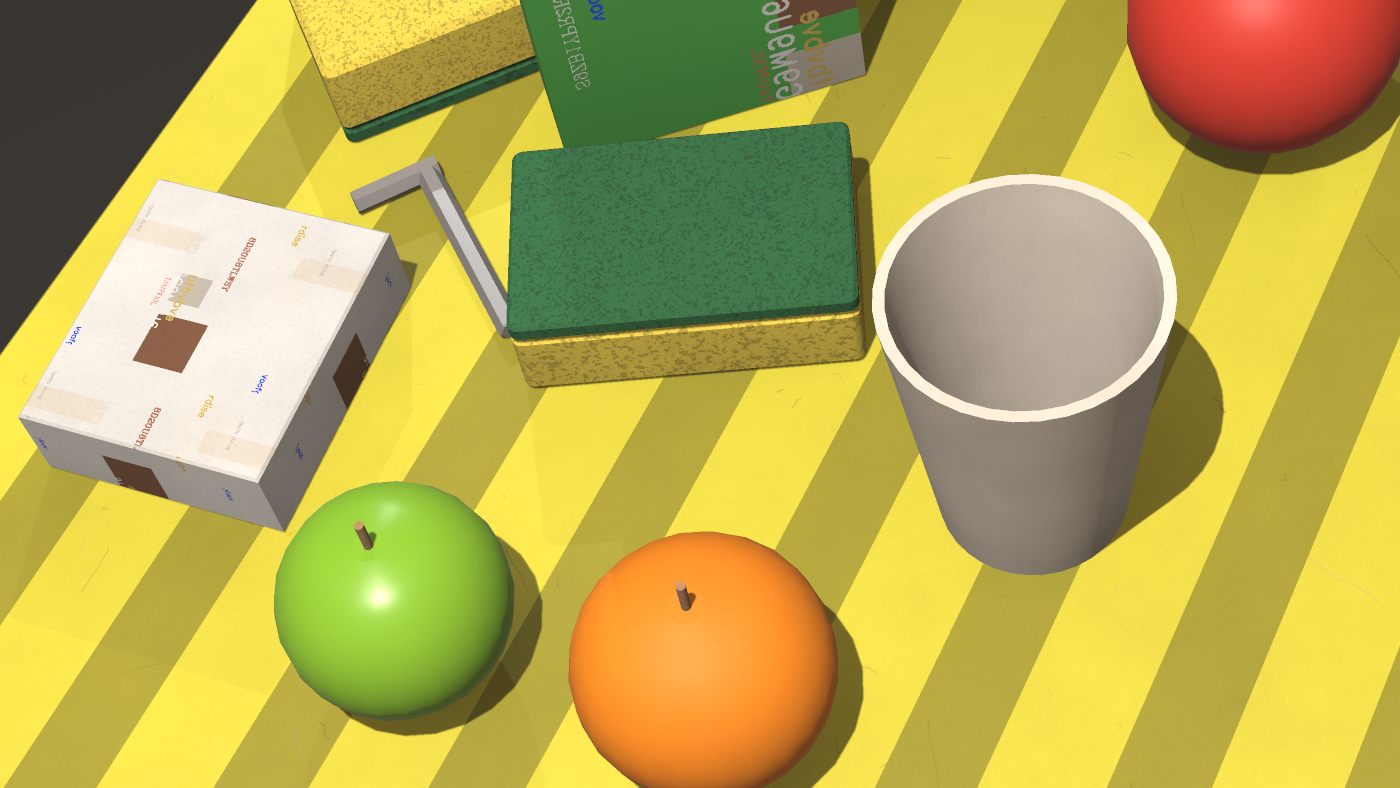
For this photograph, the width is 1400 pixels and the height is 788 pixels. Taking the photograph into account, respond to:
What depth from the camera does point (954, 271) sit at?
2.131 ft

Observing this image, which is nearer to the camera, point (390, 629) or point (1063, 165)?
point (390, 629)

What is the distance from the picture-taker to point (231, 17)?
5.835 ft

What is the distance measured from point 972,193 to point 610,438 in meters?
0.140

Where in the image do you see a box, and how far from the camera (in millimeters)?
[218, 353], 717 millimeters

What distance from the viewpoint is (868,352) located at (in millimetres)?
722

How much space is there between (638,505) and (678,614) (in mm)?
94

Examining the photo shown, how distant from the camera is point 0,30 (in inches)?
70.92

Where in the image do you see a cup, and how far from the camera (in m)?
[1027,339], 0.676 m

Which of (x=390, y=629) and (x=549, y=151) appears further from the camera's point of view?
(x=549, y=151)

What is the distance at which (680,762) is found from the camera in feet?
2.016

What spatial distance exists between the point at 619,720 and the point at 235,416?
157 mm

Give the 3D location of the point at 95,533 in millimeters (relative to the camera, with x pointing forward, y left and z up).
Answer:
(724, 170, -39)

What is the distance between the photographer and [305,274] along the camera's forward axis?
2.391 feet

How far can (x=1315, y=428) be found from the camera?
0.690 m

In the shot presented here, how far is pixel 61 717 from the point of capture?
693 millimetres

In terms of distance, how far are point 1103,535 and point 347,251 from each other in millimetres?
227

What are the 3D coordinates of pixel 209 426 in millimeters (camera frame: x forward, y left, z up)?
(704, 134, -9)

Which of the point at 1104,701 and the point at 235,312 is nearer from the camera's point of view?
the point at 1104,701
